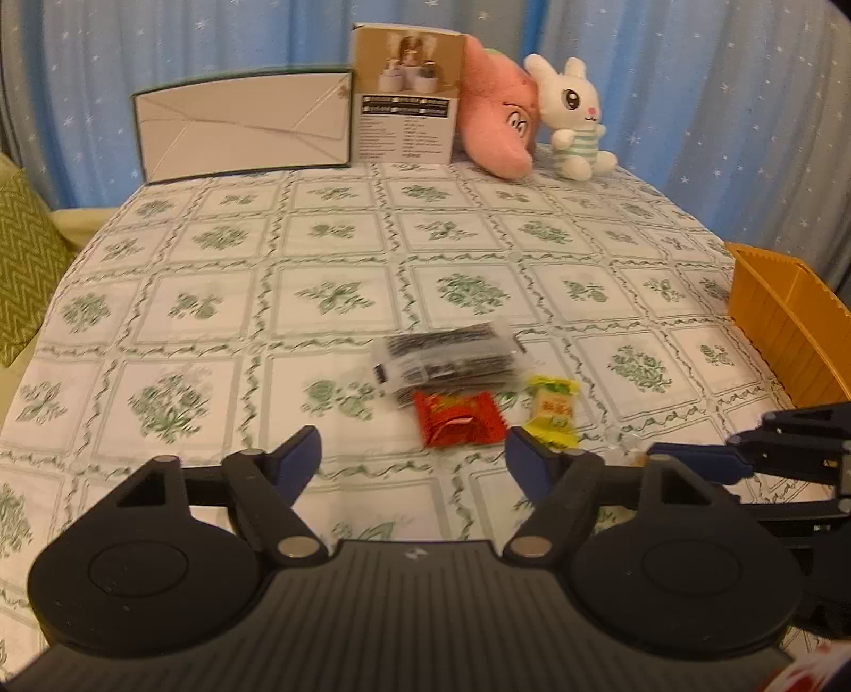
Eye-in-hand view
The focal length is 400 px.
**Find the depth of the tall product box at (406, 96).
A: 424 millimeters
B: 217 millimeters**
A

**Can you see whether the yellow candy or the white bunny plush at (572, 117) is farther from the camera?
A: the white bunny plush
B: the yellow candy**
A

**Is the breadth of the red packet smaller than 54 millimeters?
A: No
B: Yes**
B

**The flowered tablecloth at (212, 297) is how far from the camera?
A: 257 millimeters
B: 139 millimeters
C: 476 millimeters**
A

